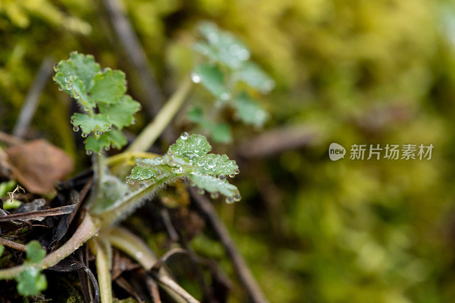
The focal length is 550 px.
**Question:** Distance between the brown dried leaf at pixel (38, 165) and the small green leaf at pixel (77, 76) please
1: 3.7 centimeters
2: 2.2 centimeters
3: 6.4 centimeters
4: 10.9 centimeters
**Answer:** 2: 2.2 centimeters

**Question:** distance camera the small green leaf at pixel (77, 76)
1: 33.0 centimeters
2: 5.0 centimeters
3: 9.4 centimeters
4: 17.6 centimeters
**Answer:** 3: 9.4 centimeters

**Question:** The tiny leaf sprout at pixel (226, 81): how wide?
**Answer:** 1.7 centimeters.

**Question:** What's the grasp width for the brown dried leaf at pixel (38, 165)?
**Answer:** 1.0 centimeters.

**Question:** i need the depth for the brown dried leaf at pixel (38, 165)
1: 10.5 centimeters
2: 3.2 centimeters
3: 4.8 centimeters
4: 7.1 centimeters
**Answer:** 1: 10.5 centimeters

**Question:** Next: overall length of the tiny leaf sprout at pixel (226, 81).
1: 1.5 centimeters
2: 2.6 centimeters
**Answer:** 2: 2.6 centimeters

